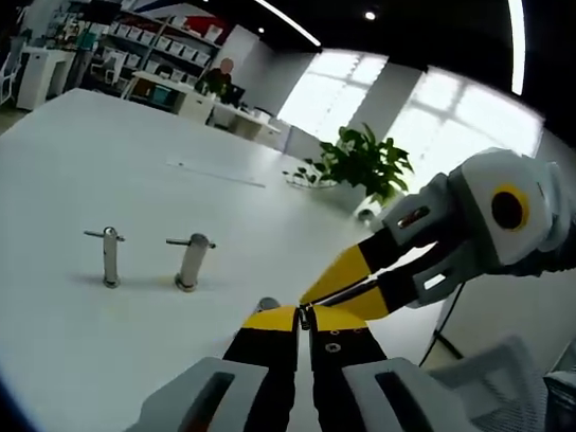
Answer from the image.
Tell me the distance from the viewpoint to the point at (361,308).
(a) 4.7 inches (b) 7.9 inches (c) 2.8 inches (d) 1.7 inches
a
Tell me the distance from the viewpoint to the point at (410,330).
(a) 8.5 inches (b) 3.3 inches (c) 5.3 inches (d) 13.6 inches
d
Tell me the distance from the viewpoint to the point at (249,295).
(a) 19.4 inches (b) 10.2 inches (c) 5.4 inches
b
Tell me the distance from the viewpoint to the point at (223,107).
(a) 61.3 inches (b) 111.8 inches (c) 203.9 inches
b
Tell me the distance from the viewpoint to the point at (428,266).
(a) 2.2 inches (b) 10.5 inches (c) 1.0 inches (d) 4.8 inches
d
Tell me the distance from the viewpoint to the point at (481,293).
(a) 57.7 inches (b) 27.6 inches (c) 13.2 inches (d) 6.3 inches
a
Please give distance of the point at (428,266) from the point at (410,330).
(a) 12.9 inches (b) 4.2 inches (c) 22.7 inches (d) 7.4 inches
a
